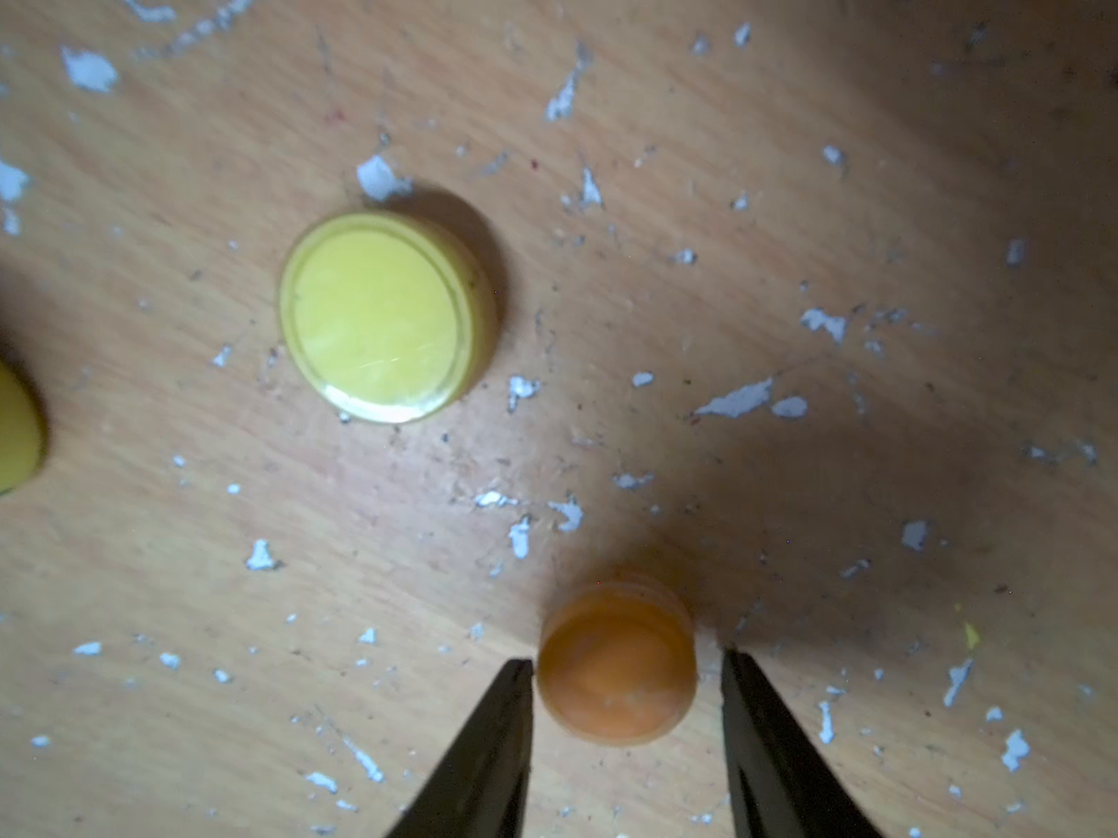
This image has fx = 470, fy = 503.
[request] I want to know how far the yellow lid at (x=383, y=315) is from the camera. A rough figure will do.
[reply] 8 centimeters
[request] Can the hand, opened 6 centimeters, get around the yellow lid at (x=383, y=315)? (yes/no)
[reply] yes
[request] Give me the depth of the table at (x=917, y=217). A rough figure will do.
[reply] 8 centimeters
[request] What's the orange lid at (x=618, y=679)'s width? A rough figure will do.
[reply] 3 centimeters
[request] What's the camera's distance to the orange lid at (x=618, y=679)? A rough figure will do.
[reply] 9 centimeters
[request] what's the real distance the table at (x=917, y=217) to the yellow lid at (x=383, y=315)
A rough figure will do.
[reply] 9 centimeters
